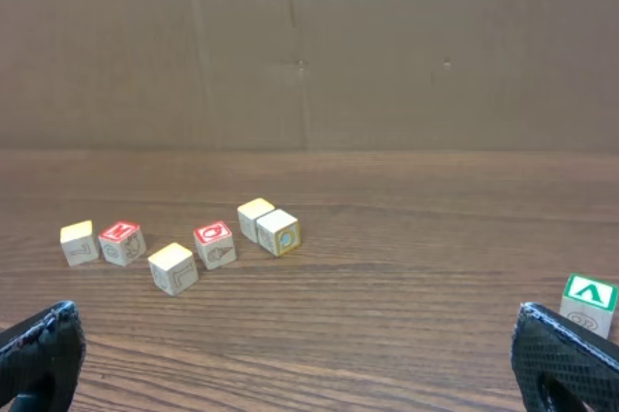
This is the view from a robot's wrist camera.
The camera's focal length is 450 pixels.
Query: Estimate how far from the lens the pale cube @ [279, 235] is. [mm]
Result: about 423 mm
Query: Could you work out how far sideways the hand has to go to line up with the yellow-faced cube @ [77, 234]? [mm]
Result: left: 223 mm
Query: Do I correct left or right to get aligned with the pale cube @ [279, 235]?
Result: left
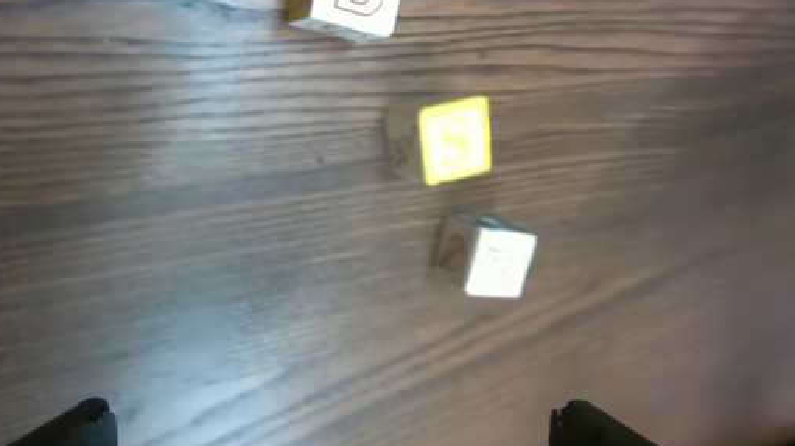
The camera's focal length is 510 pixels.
Query: Estimate how far from the lens the whitish block @ [487, 249] is. [mm]
Result: about 217 mm
Query: Could you work out how far sideways the hand has to go to line up with the whitish block @ [487, 249]? [mm]
Result: right: 69 mm
